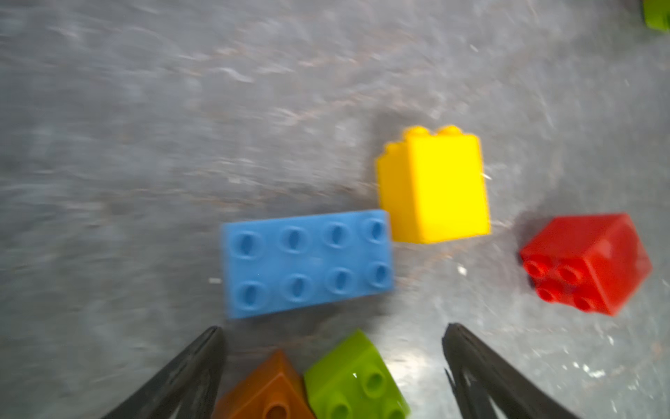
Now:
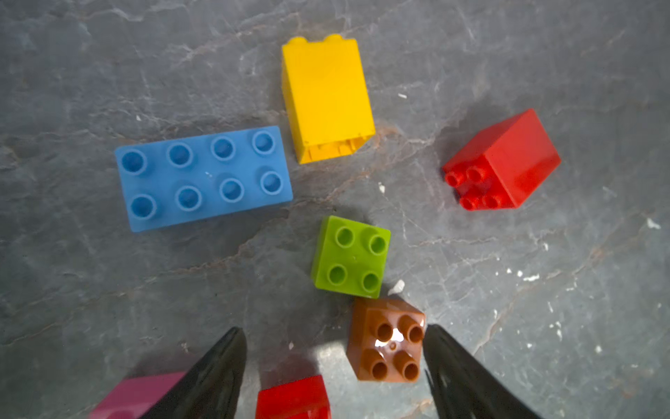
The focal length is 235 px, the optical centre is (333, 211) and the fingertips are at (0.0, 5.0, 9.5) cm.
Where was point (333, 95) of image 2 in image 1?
[453, 191]
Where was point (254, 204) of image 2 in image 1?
[358, 294]
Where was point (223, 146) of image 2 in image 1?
[336, 232]
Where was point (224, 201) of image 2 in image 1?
[331, 291]
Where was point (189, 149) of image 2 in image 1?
[302, 234]
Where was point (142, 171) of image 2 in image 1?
[253, 256]
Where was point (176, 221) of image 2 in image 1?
[278, 308]
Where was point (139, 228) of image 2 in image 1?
[240, 315]
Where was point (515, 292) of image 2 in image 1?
[581, 388]
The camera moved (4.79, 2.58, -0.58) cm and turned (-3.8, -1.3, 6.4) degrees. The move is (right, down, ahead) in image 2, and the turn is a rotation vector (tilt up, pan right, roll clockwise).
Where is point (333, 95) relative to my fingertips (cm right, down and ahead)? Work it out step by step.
Match in image 1: (453, 191)
Lens distortion: small
Corrected for the turn = (453, 191) rotated by (3.8, 1.3, -6.4) degrees = (457, 161)
Parallax in x = 457 - 333 = 124 px
Pixels from centre = 457 - 333 = 124 px
Depth = (focal length · move right - pixels from centre · move ahead) / parallax = (235 · 4.79 - 124 · (-0.58)) / 124 = (1125.65 - (-71.92)) / 124 = 1197.57 / 124 = 9.7 cm
Right of the camera ≈ 0.0 cm
Down from the camera ≈ -4.5 cm
Offset = (right, down, depth) - fingertips = (0.0, -4.5, 9.7) - (0.0, 5.0, 9.5) = (0.0, -9.5, 0.2) cm
Between the fingers? no
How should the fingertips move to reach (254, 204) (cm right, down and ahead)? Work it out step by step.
Match in image 1: (358, 294)
Lens distortion: small
Corrected for the turn = (358, 294) rotated by (3.8, 1.3, -6.4) degrees = (371, 274)
Parallax in x = 371 - 254 = 117 px
Pixels from centre = 371 - 333 = 38 px
Depth = (focal length · move right - pixels from centre · move ahead) / parallax = (235 · 4.79 - 38 · (-0.58)) / 117 = (1125.65 - (-22.04)) / 117 = 1147.69 / 117 = 9.8 cm
Right of the camera = (x - centre x) · depth / focal length = (254 - 333) · 9.8 / 235 = -3.3 cm
Down from the camera = (y - centre y) · depth / focal length = (204 - 211) · 9.8 / 235 = -0.3 cm
Offset = (right, down, depth) - fingertips = (-3.3, -0.3, 9.8) - (0.0, 5.0, 9.5) = (-3.3, -5.3, 0.3) cm
Between the fingers? no
